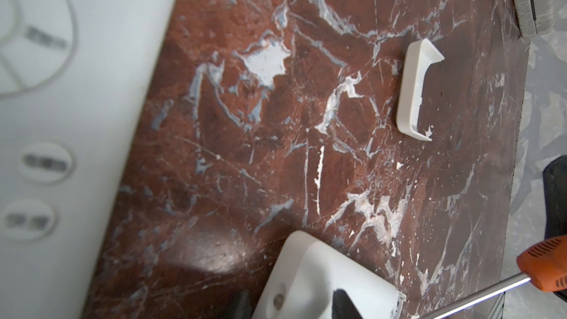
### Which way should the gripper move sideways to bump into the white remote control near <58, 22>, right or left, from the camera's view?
Left.

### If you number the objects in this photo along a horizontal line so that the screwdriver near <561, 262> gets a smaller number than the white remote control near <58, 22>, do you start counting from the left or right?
Right.

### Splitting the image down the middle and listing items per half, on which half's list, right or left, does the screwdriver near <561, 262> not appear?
Left.

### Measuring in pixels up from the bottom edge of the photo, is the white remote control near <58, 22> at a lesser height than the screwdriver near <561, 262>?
No.

